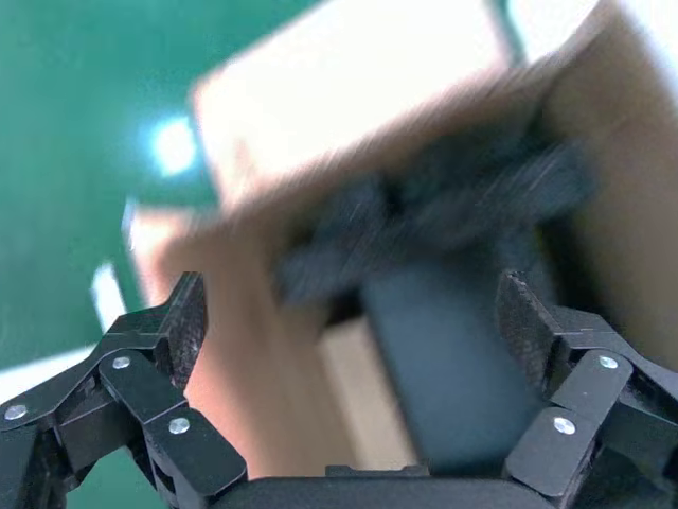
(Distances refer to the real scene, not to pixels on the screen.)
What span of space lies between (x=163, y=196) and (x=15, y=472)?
447 millimetres

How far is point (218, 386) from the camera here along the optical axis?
31.3cm

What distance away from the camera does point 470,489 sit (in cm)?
7.3

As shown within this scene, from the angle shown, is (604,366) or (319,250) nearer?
(604,366)

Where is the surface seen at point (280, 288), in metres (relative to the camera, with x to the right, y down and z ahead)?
(-0.051, 0.029, 0.392)

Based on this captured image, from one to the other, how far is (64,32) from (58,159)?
0.456 feet

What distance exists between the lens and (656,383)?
0.10 metres

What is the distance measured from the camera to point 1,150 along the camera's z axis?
535mm

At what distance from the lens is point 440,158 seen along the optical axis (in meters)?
0.37

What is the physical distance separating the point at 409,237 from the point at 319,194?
0.08 m

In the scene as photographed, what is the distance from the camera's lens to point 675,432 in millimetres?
96

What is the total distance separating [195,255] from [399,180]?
0.17 metres

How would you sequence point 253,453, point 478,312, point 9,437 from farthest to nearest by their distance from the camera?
point 478,312, point 253,453, point 9,437

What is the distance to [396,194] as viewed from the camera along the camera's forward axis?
1.226 feet

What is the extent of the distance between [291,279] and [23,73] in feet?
1.37

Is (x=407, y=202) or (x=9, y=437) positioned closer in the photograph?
(x=9, y=437)

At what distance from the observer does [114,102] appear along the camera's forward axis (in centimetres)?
48.8

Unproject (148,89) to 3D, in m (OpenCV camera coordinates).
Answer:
(-0.201, -0.174, 0.477)

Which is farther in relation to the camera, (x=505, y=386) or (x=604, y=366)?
(x=505, y=386)

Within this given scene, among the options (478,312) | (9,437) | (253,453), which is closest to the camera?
(9,437)

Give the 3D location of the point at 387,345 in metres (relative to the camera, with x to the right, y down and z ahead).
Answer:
(0.048, 0.092, 0.467)

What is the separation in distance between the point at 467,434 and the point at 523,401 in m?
0.06

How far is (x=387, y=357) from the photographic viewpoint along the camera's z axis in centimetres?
47.0
